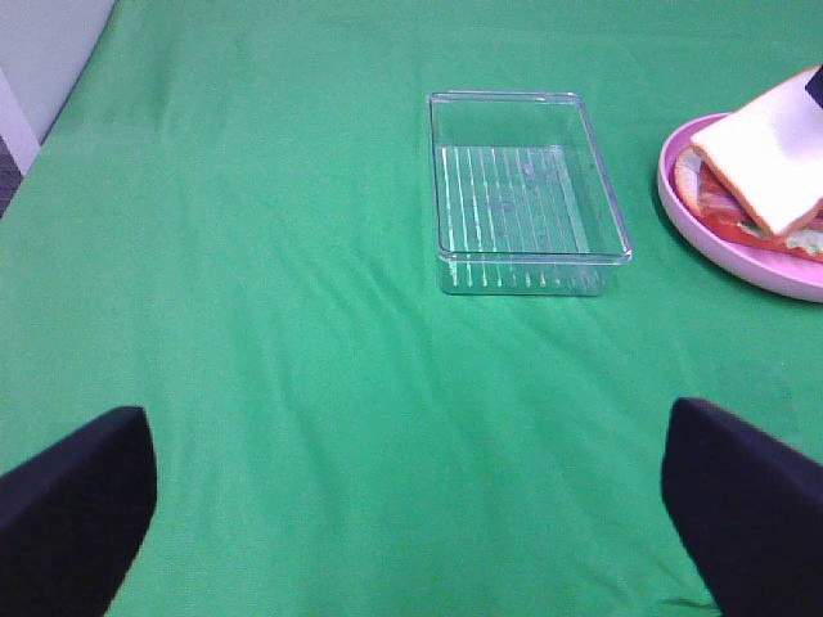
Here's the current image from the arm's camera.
how far ahead of the gripper tips is the plate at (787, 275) along its axis
Give it in inches.

Around 12.7 inches.

What's the lateral misalignment of the plate relative to the jaws (inches)?

10.8 inches right.

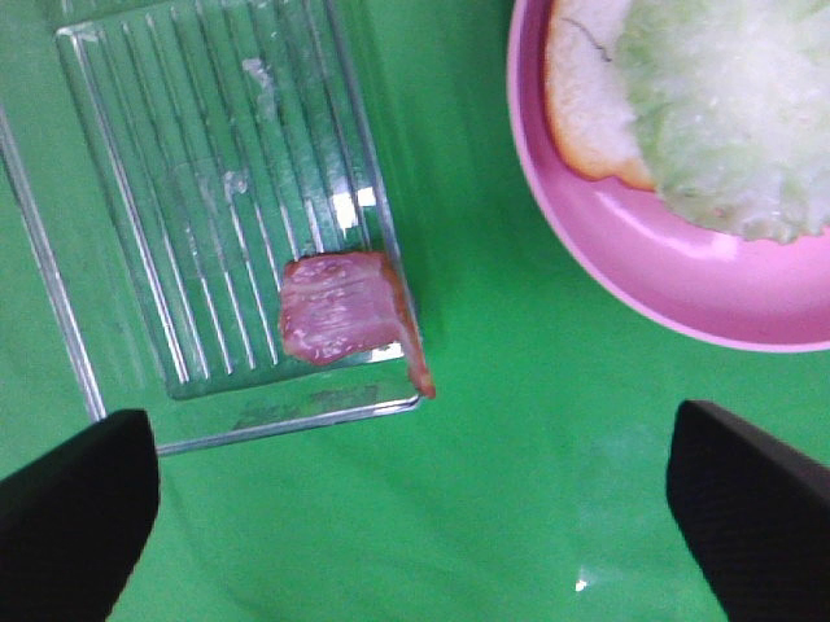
how far ahead of the gripper tips is the bread at (589, 110) along its axis
Give it in inches.

Around 6.0 inches.

What's the lateral misalignment of the plate at (724, 290) relative to the jaws (inches)?

5.2 inches right.

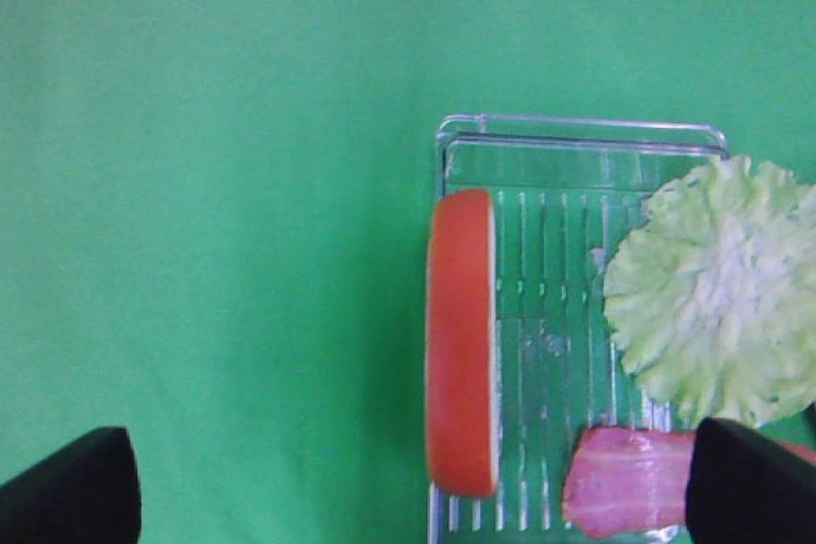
how far ahead of the gripper tips is the tray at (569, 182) along its axis
Give it in inches.

Around 9.5 inches.

What's the lateral misalignment of the tray relative to the jaws (inches)?

3.2 inches right.

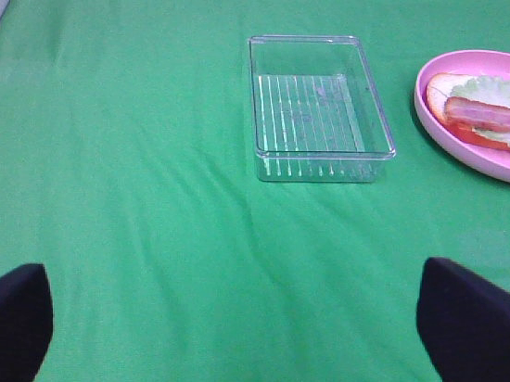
how far ahead of the gripper tips is the plate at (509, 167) along its axis
Give it in inches.

Around 12.6 inches.

What's the lateral misalignment of the plate relative to the jaws (inches)?

10.8 inches right.

